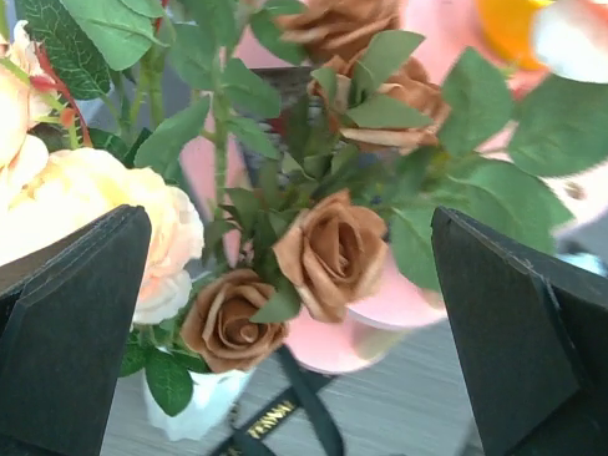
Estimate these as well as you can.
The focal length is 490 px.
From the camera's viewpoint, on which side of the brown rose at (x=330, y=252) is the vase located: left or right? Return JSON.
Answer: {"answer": "left"}
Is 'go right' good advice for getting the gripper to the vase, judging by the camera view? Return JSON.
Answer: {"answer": "no"}
